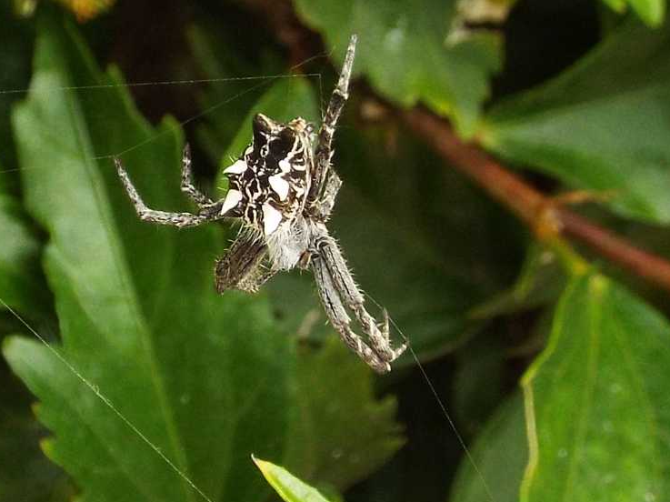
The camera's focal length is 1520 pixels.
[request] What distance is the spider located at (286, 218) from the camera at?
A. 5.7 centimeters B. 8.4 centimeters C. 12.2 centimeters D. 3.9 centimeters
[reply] C
